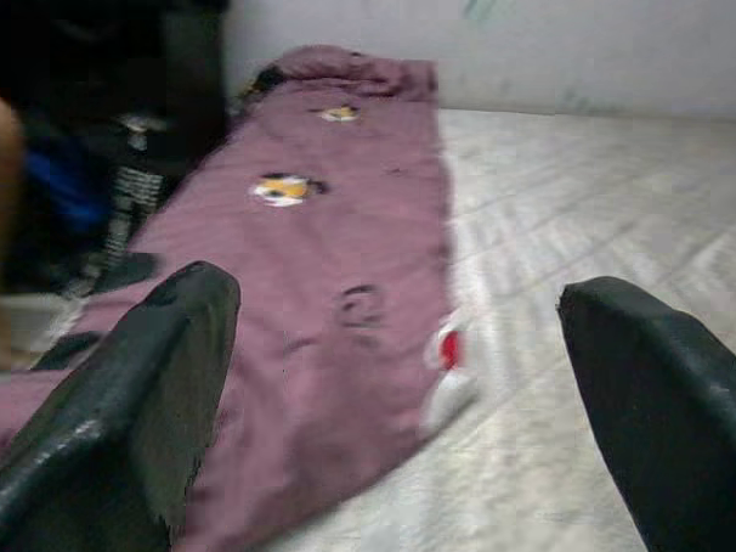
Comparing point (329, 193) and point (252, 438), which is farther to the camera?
point (329, 193)

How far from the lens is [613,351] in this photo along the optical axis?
3.25 inches

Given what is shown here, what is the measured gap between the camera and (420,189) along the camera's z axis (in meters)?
0.804

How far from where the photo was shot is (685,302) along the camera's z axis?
1.959 feet

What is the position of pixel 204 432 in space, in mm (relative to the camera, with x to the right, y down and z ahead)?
(-28, 27, 85)

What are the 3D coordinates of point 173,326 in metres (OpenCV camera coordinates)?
(-0.028, 0.007, 0.070)

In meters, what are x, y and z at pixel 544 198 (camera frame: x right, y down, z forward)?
(0.305, -0.133, 0.856)

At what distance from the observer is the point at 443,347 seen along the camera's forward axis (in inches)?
17.84

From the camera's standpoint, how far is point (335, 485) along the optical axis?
1.125ft

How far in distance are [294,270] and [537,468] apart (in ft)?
1.051

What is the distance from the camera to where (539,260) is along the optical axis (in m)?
0.671

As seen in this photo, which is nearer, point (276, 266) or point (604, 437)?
point (604, 437)

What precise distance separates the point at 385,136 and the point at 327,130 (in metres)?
0.129

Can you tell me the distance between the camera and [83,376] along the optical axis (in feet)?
0.198

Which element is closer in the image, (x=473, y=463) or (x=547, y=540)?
(x=547, y=540)

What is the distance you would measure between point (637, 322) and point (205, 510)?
288mm

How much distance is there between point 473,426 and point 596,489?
0.330 ft

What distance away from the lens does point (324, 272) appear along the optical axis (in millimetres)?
563

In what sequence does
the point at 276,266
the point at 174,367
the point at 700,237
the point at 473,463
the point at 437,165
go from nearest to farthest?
1. the point at 174,367
2. the point at 473,463
3. the point at 276,266
4. the point at 700,237
5. the point at 437,165

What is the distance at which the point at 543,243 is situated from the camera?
2.340ft

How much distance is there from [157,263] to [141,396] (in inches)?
22.31

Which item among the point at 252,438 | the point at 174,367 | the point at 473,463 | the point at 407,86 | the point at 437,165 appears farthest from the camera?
the point at 407,86

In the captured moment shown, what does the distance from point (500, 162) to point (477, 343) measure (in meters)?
0.604
